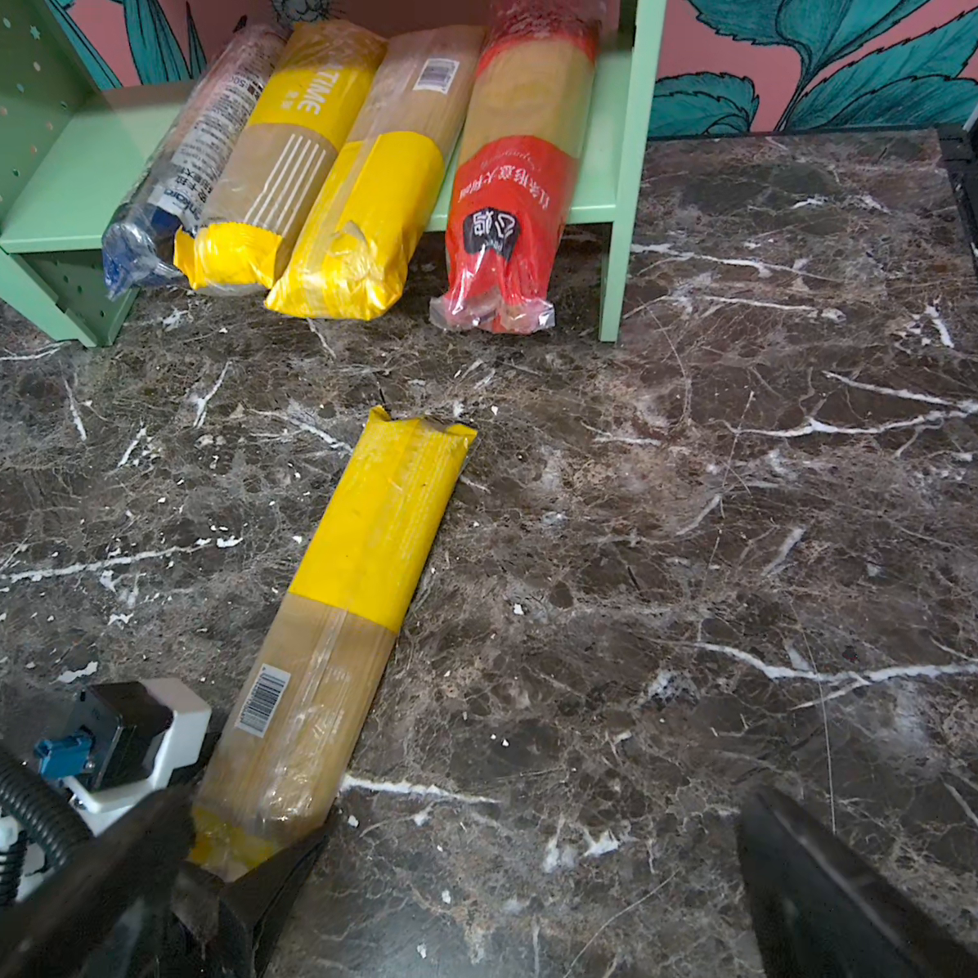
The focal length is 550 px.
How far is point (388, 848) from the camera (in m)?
0.32
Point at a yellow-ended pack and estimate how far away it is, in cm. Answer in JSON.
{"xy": [345, 277], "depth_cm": 31.5}
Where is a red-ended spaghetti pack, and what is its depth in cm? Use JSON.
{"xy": [513, 186], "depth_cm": 29.7}
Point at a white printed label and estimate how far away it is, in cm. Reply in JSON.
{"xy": [268, 686], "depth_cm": 34.9}
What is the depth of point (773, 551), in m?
0.36
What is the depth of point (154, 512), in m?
0.46
